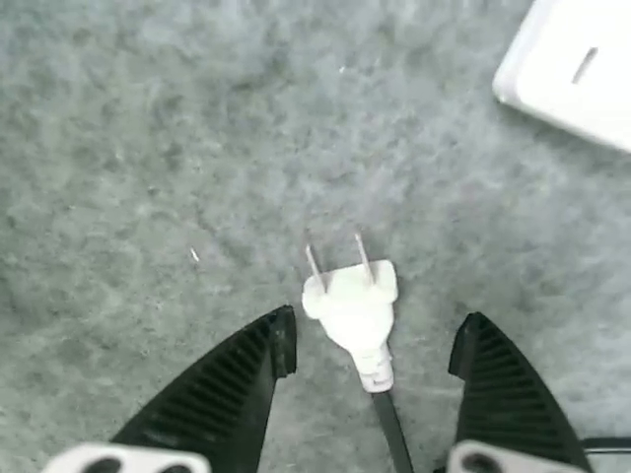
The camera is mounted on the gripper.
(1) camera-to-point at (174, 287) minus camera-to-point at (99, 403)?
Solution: -0.025 m.
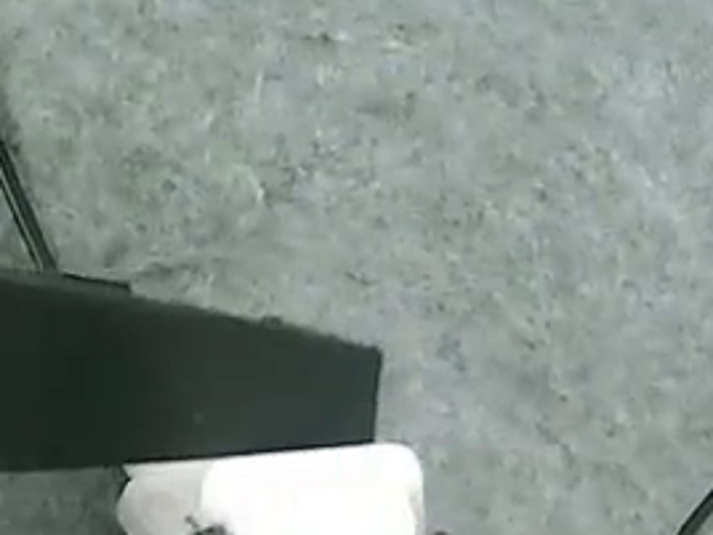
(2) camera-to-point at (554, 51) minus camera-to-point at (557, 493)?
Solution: 0.075 m.
